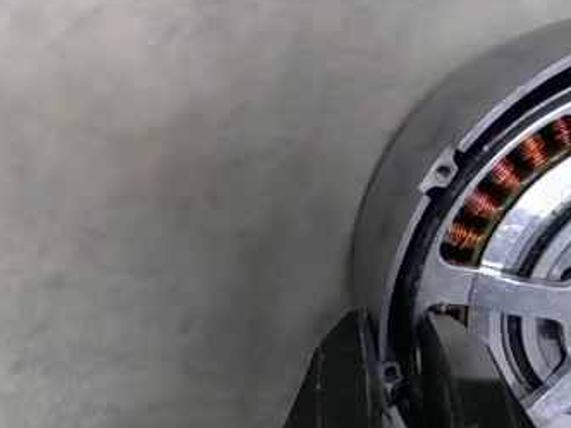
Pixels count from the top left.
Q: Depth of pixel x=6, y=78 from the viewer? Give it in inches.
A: 3.6 in
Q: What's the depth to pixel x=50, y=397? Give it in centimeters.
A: 9.9 cm
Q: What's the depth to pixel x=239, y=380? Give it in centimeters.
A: 10.9 cm
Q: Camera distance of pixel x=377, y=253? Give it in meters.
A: 0.102 m
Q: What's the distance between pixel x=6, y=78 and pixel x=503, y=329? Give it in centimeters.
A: 8.0 cm
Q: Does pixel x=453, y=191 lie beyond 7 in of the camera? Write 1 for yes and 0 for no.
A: 0
